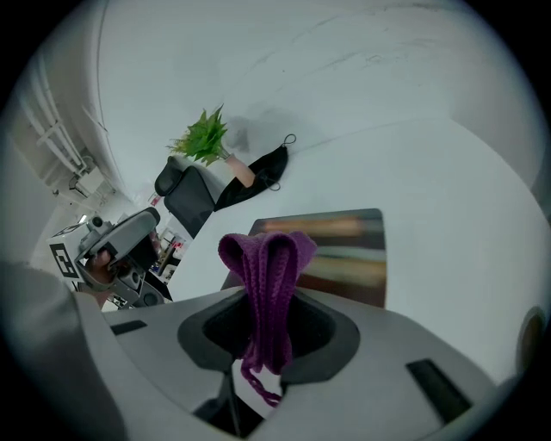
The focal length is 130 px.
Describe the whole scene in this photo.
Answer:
A wrist-camera view shows a gripper holding a purple knitted item above a white table with a shiny rectangular mat or board on it. A small potted green plant and a black fabric item with loops are also on the table. In the background there is a dark chair and another handheld gripper device.
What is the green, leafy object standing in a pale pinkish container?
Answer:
A small potted plant
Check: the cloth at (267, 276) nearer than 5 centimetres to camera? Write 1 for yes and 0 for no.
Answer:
0
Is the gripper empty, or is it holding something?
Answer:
The gripper is holding something between its jaws.
